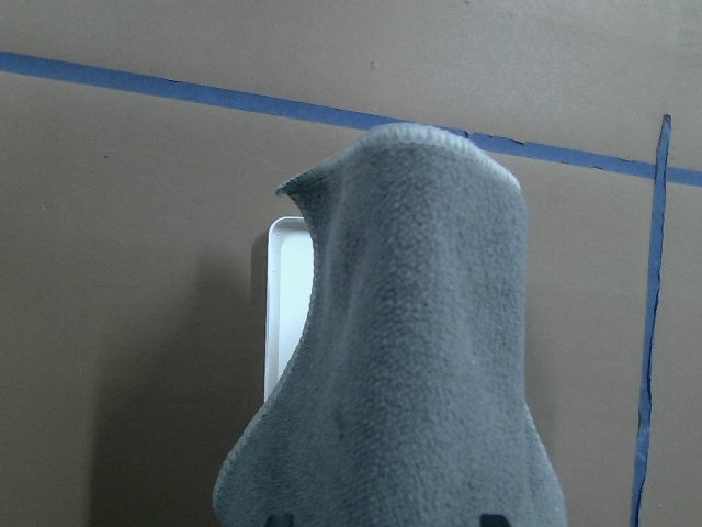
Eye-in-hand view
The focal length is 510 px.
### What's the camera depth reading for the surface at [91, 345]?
25.7 cm

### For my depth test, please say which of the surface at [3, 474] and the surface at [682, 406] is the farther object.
The surface at [682, 406]

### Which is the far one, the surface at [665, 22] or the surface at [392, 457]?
The surface at [665, 22]

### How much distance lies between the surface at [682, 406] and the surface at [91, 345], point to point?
35.6 cm

